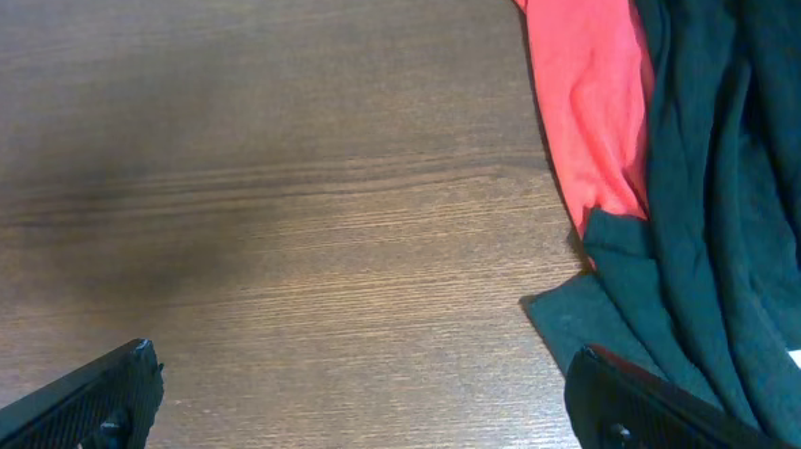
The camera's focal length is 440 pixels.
how far do I still have to push forward to be even with the black garment located at [702, 295]
Measure in centimeters.
14.9 cm.
How far laterally do the gripper fingers have to travel to be aligned with the black garment located at [702, 295]? Measure in centimeters.
20.7 cm right.
